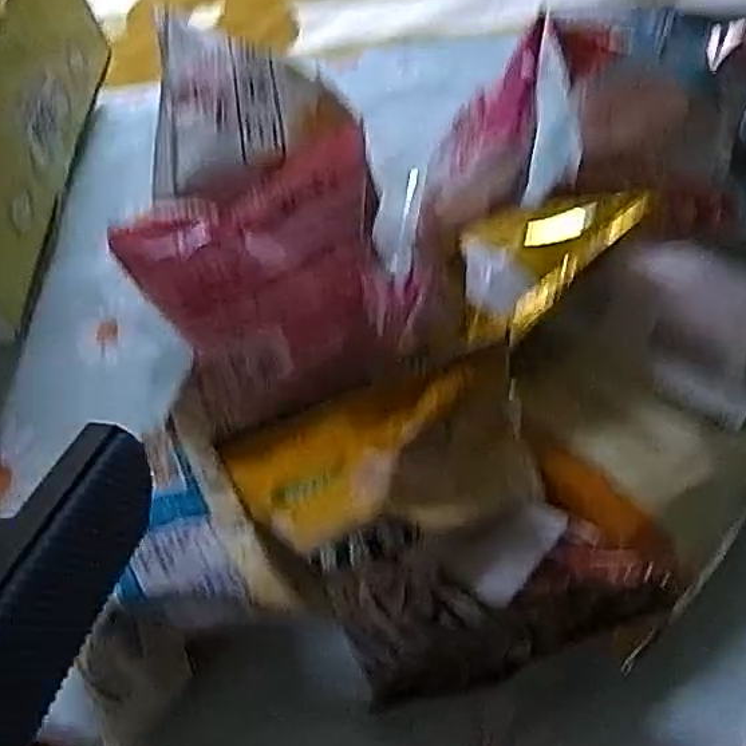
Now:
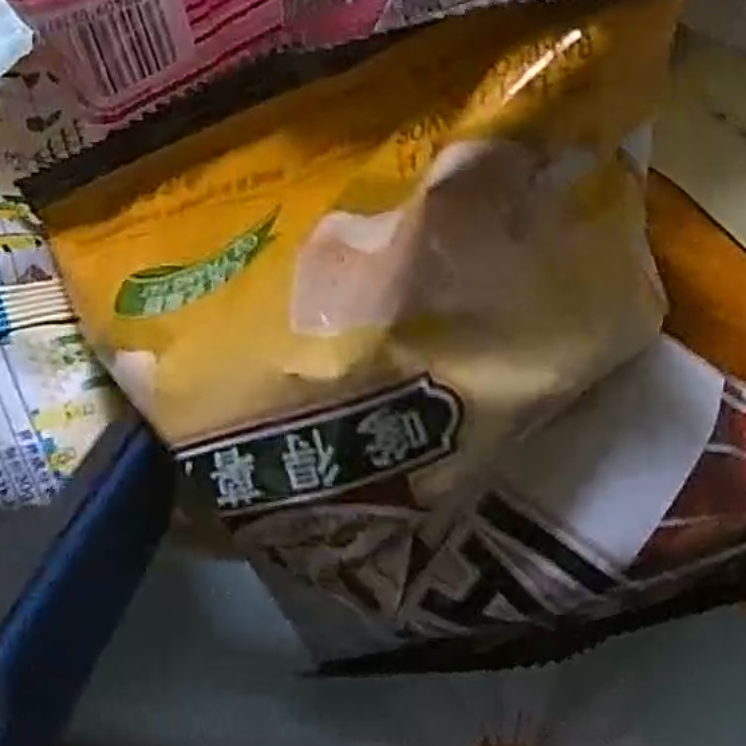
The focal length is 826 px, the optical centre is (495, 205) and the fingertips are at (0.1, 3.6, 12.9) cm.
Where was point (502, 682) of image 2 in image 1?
[480, 711]
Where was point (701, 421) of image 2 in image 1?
[544, 541]
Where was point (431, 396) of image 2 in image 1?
[405, 524]
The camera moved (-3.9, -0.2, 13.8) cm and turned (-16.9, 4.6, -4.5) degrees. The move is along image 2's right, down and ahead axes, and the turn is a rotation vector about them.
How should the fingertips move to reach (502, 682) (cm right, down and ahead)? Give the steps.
In image 1: (480, 711)
Lens distortion: too large to triangulate
Depth by eye ≈ 15.1 cm
Right of the camera ≈ 0.1 cm
Down from the camera ≈ 9.9 cm
Offset = (right, down, depth) - fingertips = (0.1, 9.9, 15.1) - (0.1, 3.6, 12.9) = (0.0, 6.3, 2.2) cm
Between the fingers? no
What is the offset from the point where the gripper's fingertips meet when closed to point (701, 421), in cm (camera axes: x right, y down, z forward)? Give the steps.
In image 1: (544, 541)
Lens distortion: large, but it mostly cancels out here
Corrected for the turn = (544, 541) rotated by (16.9, -4.6, 4.5) degrees = (461, 281)
Parallax in x = 461 - 701 = -240 px
Pixels from centre = 461 - 495 = -34 px
Depth = (focal length * move right - pixels from centre * move ahead) / parallax = (826 * (-3.9) - (-34) * 13.8) / (-240) = (-3221.4 - (-469.2)) / (-240) = -2752.2 / (-240) = 11.5 cm
Right of the camera ≈ 3.0 cm
Down from the camera ≈ 3.2 cm
Offset = (right, down, depth) - fingertips = (3.0, 3.2, 11.5) - (0.1, 3.6, 12.9) = (2.9, -0.4, -1.4) cm
Between the fingers? maybe
